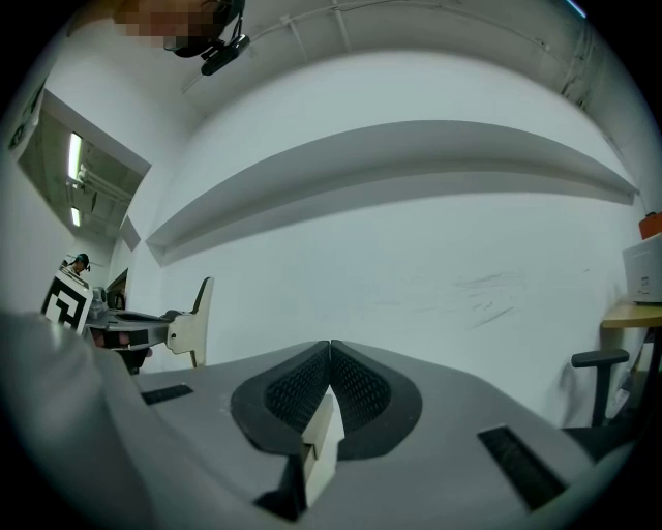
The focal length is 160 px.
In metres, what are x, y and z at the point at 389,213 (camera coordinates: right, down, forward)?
(0.169, -0.145, 0.419)

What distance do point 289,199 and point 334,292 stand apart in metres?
0.368

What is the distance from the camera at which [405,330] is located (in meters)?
0.344

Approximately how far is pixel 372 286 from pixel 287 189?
45.1cm

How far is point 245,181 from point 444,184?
64.9cm

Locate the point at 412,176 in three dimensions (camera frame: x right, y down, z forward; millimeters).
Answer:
(259, -278, 423)

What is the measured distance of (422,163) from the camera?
1.382 feet

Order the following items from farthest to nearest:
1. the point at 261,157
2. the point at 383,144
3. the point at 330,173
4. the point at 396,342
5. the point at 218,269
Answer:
the point at 218,269 > the point at 330,173 > the point at 261,157 > the point at 383,144 > the point at 396,342

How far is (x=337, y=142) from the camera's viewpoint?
36.5 cm

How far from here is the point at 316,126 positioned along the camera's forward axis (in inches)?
14.59

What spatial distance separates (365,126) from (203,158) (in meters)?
0.835

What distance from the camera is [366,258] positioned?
41.0 cm

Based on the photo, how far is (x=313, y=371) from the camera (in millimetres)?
87

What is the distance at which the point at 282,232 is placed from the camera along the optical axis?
1.650 feet

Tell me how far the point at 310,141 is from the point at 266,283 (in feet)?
1.444

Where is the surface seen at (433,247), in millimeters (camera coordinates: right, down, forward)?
(273, -43, 366)

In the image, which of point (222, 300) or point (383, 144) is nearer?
point (383, 144)

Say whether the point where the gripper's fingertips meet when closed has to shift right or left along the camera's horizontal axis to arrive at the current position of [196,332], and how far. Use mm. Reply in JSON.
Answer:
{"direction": "left", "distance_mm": 199}

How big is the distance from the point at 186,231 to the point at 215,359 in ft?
2.279

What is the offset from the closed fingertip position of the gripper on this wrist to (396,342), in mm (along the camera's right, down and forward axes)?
(170, 138, 237)

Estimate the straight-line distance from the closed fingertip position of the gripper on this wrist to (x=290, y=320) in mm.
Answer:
358

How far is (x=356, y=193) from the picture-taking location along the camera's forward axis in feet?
1.511

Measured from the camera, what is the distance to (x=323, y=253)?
1.468ft

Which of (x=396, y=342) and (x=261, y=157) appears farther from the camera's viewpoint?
(x=261, y=157)

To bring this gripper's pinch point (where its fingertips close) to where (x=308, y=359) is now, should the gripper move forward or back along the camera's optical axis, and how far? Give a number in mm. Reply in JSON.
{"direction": "back", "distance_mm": 23}

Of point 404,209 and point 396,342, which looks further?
point 404,209

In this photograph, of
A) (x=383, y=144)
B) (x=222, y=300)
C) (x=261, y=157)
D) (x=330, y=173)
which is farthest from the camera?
(x=222, y=300)
